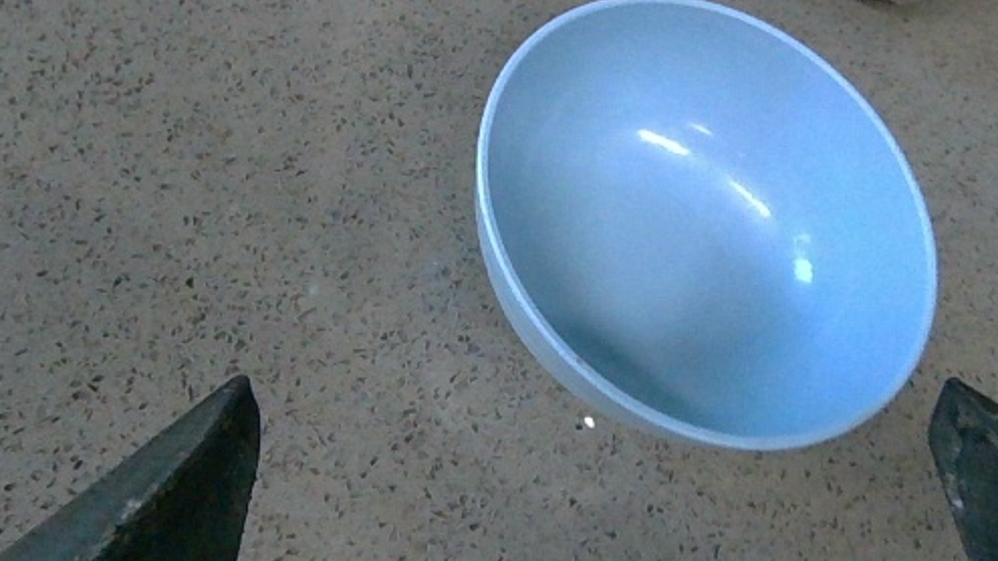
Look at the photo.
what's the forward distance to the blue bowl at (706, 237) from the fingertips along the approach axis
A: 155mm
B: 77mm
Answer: A
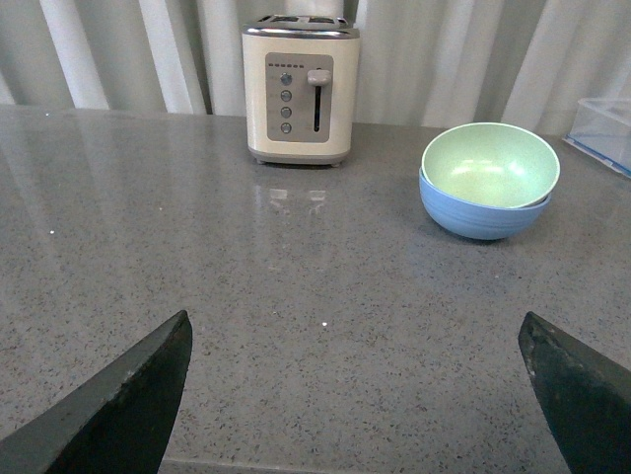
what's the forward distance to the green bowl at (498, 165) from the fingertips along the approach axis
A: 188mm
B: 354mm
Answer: B
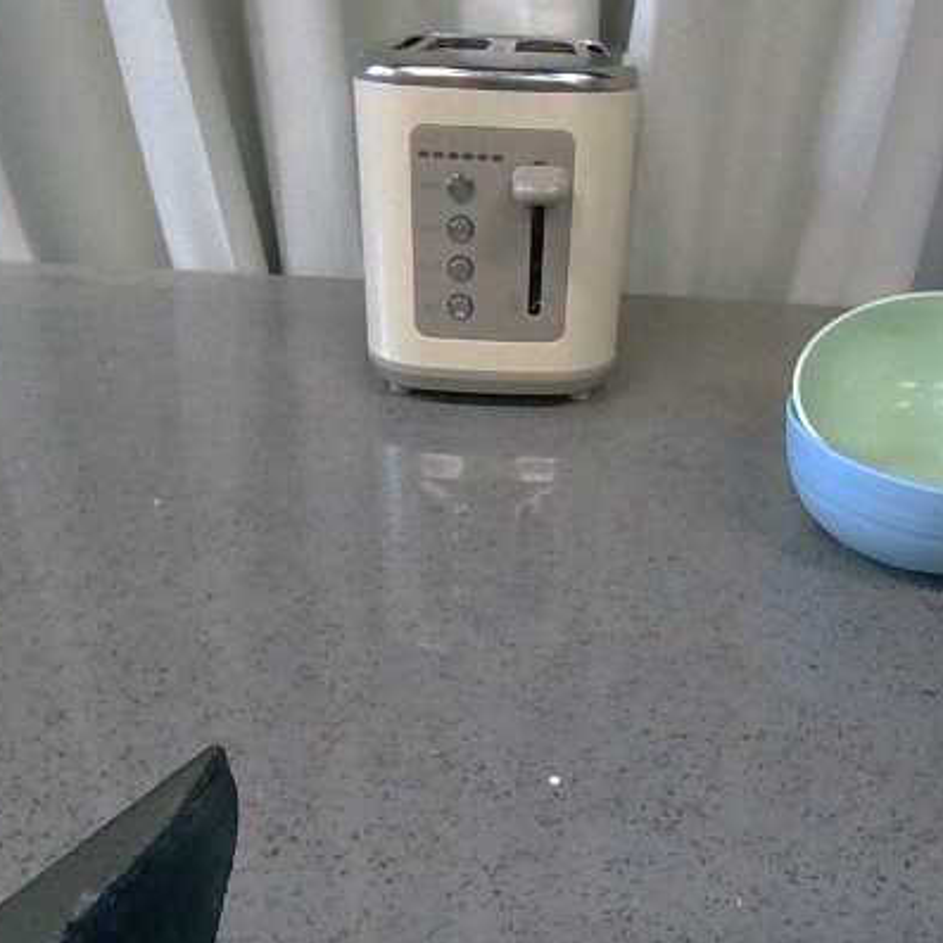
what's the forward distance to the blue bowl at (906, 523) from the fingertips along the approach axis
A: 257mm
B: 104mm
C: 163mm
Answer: A
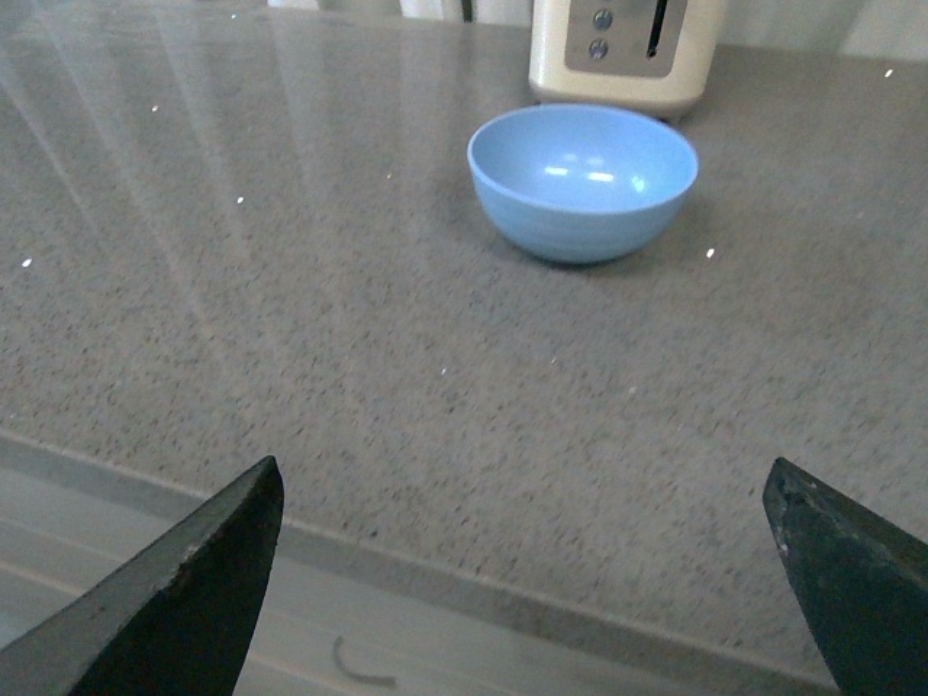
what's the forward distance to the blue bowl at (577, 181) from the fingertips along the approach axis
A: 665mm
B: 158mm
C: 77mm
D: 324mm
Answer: D
